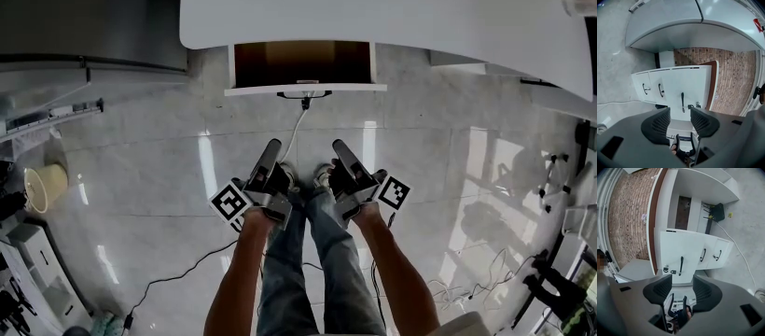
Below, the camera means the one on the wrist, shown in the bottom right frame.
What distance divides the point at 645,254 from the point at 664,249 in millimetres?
983

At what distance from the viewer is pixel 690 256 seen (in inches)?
8.45

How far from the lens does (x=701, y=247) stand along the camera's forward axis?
7.95 inches

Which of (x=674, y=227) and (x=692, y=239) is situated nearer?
(x=692, y=239)

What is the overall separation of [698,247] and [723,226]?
0.63 metres

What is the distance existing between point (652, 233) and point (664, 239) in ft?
0.47

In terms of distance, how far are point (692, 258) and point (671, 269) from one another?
0.11 m

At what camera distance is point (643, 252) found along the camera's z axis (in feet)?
2.92

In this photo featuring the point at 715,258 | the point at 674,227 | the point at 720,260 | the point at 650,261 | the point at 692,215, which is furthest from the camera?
the point at 674,227

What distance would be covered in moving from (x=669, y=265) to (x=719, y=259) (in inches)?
18.91

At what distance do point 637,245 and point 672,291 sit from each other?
1.01 m

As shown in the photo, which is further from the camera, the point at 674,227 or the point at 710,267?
the point at 674,227

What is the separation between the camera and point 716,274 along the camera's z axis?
555 mm

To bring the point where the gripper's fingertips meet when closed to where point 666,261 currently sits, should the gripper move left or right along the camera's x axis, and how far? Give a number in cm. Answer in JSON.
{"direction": "left", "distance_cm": 6.0}

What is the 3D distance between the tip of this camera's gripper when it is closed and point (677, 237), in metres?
0.12

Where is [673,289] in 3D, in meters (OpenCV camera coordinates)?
(-0.088, 0.432, 0.498)

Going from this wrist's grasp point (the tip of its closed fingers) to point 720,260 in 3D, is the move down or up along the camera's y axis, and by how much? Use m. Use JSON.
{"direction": "down", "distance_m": 0.039}

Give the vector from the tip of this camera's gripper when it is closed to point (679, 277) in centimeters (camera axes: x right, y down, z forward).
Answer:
(-0.6, 9.6, 15.9)

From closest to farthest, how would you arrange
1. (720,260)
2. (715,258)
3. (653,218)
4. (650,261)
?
(653,218), (650,261), (715,258), (720,260)

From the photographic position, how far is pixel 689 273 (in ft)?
0.85

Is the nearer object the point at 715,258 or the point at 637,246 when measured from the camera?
the point at 715,258

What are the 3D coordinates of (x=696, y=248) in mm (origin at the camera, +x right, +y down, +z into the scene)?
(67, -13, 202)

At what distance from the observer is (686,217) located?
2.180 feet

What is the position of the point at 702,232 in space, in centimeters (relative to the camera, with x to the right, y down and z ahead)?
(34.5, -31.4, 74.1)

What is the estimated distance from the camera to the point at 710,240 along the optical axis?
31.7cm

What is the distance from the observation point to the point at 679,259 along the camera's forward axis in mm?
213

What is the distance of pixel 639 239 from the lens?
76.5 cm
